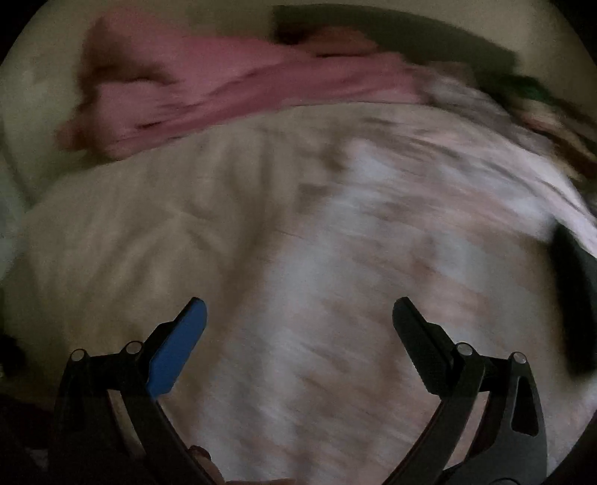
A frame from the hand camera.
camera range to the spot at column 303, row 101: 0.597 meters
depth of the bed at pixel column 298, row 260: 0.219 meters
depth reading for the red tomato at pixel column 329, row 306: Red tomato not found
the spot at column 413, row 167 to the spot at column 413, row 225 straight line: 0.157 meters
